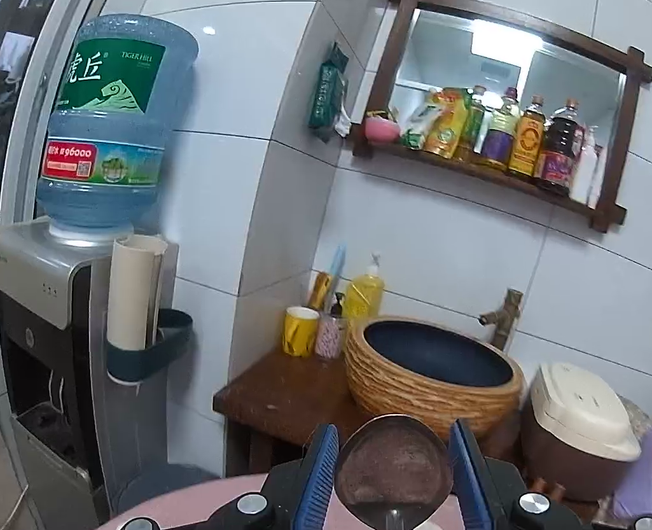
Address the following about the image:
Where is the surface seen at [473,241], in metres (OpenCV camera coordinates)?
(0.379, -0.069, 0.965)

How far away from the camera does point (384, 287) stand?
1049 mm

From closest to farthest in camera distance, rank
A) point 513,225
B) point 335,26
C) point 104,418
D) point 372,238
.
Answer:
point 104,418, point 335,26, point 513,225, point 372,238

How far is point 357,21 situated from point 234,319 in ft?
2.438

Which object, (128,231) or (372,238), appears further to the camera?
(372,238)

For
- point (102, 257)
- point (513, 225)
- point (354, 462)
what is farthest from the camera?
point (513, 225)

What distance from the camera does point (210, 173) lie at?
725 millimetres

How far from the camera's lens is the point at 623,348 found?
33.57 inches

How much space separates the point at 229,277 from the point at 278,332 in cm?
27.8

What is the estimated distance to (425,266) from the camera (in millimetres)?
1010

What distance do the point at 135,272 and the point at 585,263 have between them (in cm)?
102.4

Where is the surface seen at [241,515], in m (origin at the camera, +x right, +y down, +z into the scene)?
(-0.020, 0.051, 0.068)

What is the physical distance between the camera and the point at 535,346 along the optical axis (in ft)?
3.077

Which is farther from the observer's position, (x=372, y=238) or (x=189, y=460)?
(x=372, y=238)

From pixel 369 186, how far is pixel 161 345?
2.197 feet

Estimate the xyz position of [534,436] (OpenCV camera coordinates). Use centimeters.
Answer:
(36.0, 29.5, 56.3)

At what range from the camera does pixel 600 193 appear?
803mm

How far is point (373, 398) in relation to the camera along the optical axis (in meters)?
0.673

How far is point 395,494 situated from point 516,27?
3.787 ft

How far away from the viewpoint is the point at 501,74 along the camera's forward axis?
89.9 cm

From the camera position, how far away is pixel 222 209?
0.725 meters

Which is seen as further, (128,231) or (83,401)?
(128,231)

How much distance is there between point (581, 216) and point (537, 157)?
0.216 m
